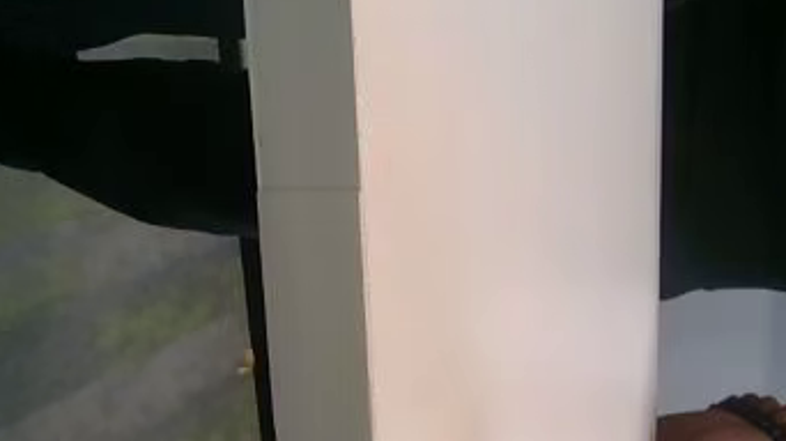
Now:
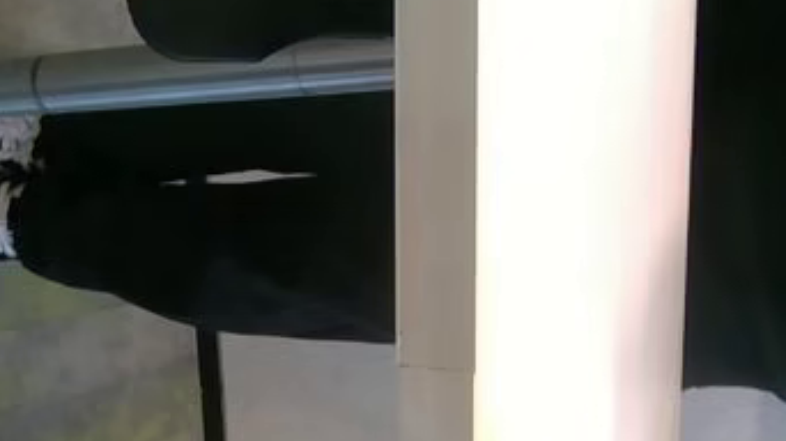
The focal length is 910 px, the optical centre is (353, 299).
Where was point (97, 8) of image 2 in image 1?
out of view
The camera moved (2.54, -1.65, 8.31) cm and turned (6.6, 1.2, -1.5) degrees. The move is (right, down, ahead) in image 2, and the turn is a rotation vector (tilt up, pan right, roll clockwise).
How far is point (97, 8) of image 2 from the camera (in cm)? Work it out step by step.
Match in image 1: out of view, so can't triangulate
Depth by eye ≈ 128.8 cm
